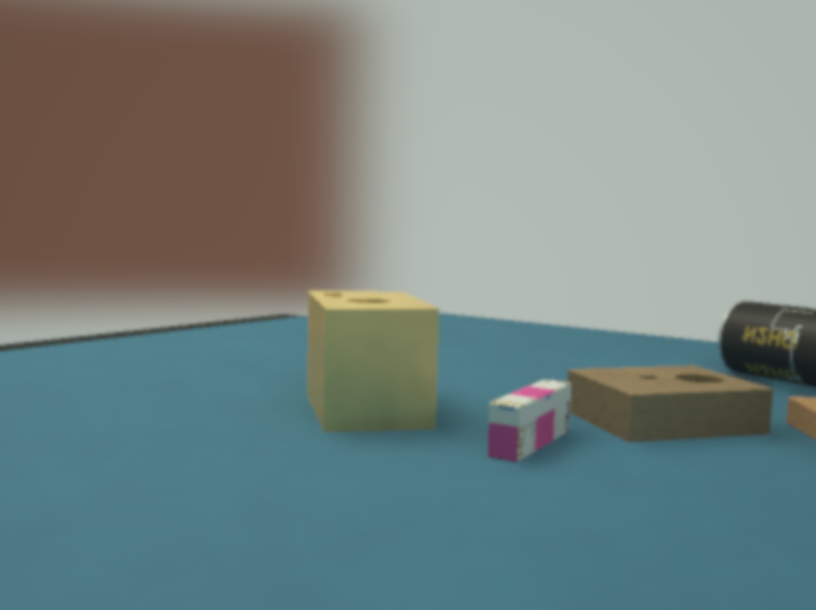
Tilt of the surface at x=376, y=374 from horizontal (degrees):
90
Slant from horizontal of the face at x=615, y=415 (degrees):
90
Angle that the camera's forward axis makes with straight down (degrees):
84
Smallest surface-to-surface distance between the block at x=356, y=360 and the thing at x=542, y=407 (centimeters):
4.4
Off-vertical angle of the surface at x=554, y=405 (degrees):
1
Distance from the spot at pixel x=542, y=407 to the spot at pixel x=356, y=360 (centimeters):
9.4
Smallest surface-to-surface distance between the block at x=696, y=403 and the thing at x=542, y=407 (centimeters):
2.0
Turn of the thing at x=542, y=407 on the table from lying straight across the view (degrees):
59
